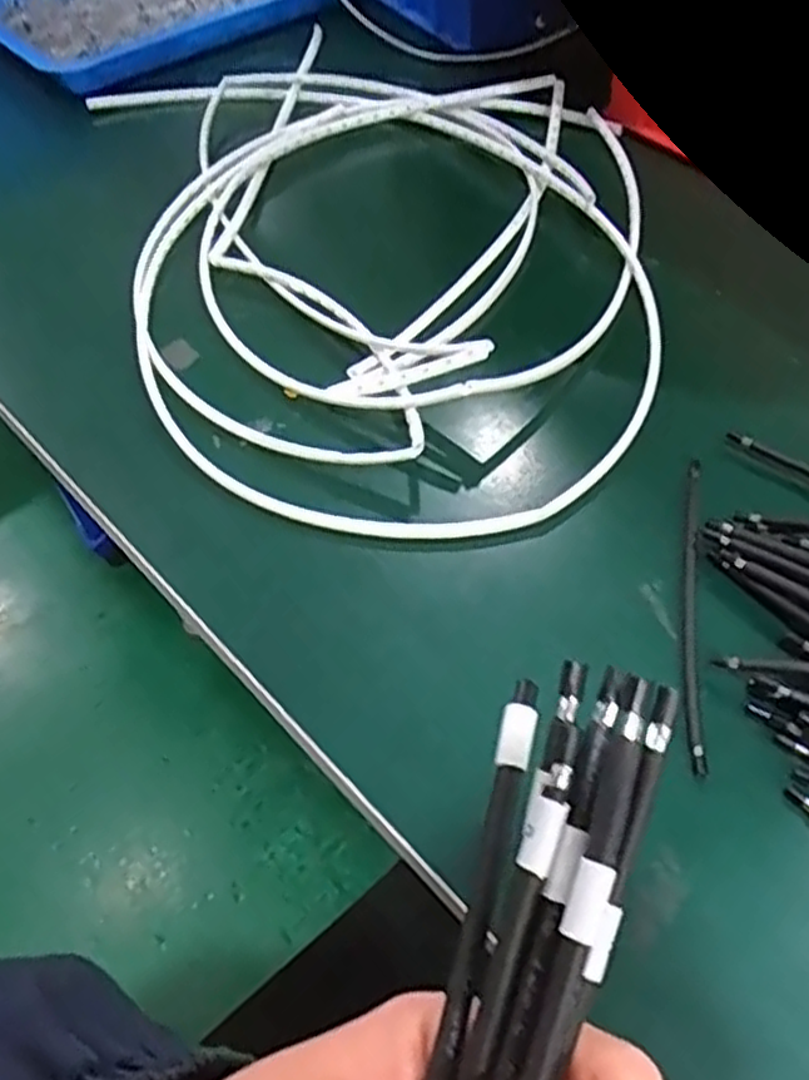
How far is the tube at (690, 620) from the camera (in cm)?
36.2
